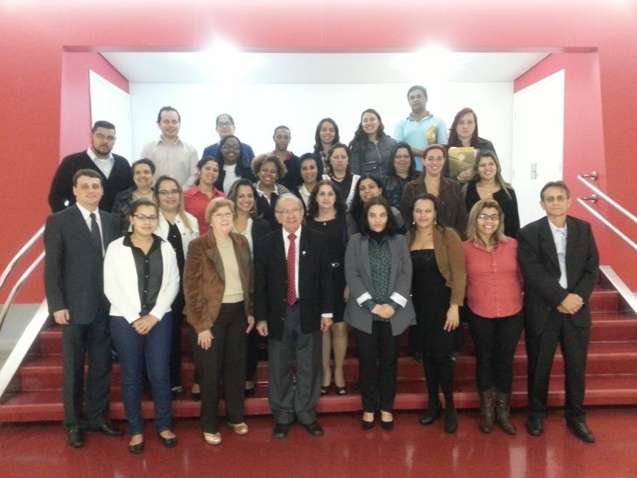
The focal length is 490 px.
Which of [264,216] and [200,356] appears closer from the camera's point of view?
[200,356]

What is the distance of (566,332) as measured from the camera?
308 cm

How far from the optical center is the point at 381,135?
440 centimetres

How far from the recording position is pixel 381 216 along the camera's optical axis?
3.13 metres

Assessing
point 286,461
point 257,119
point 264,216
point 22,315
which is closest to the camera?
point 286,461

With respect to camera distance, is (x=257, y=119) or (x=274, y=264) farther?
(x=257, y=119)

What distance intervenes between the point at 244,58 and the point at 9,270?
12.8 feet

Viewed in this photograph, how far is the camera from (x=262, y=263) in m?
3.14

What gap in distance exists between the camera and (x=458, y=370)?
376cm

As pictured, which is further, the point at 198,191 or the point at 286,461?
the point at 198,191

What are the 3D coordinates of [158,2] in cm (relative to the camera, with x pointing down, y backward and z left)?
(-214, -445, 145)

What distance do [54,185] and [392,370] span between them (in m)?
2.89

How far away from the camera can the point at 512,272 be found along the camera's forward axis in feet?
10.3

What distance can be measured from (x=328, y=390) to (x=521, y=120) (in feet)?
17.7

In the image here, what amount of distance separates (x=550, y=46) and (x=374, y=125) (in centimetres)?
189

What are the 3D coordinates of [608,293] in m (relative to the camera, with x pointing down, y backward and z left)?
(0.49, -4.43, -2.61)

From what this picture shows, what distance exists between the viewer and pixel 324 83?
24.7ft

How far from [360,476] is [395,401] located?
83 cm

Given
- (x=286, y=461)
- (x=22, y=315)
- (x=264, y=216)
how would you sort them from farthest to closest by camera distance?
(x=22, y=315) > (x=264, y=216) > (x=286, y=461)

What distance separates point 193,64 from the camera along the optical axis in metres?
6.51

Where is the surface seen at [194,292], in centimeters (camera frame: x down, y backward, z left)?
(33, -301, 76)

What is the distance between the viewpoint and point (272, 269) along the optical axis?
123 inches

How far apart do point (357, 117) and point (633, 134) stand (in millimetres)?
3887
